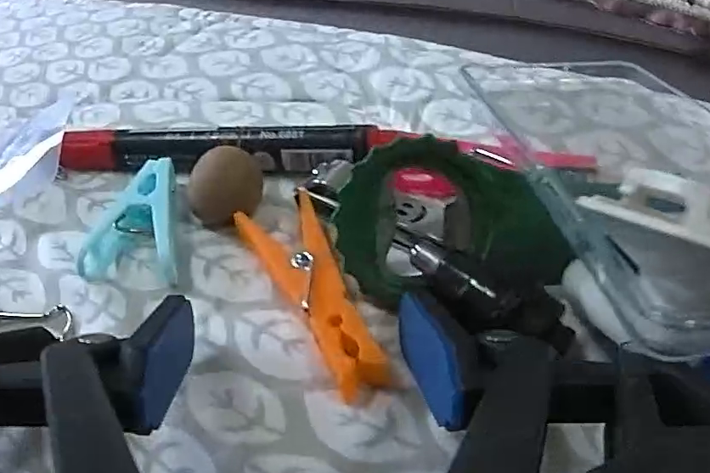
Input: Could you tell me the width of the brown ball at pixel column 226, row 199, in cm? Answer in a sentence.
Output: The estimated width of the brown ball at pixel column 226, row 199 is 2.5 centimetres.
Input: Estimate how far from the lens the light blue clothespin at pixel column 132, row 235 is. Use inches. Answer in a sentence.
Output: The light blue clothespin at pixel column 132, row 235 has a depth from the camera of 7.8 inches.
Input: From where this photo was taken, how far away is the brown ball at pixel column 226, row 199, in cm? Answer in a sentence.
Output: The brown ball at pixel column 226, row 199 has a depth from the camera of 19.6 centimetres.
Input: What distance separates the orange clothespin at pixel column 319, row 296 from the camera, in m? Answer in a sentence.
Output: The camera sees the orange clothespin at pixel column 319, row 296 at a depth of 0.163 metres.
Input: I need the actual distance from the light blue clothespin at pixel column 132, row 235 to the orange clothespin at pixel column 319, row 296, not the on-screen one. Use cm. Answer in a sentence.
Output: The Euclidean distance from the light blue clothespin at pixel column 132, row 235 to the orange clothespin at pixel column 319, row 296 measures 7.0 centimetres.
